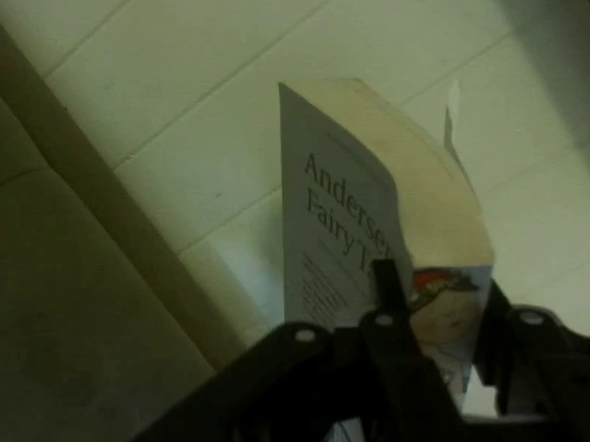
The z-distance from the camera to the point at (583, 28) is 32.5 centimeters.
The point at (571, 263) and the point at (51, 28) sit about 41.8 centimeters from each other.
Seen from the camera, the point at (45, 43) lies at a depth of 42.5 centimeters.
The point at (376, 69) lies at a distance from the point at (268, 162) of about 10.5 centimeters.
From where the picture was taken, the point at (96, 8) is about 41.4 centimeters away.
From the lens, the point at (51, 28) is about 42.3 centimeters away.
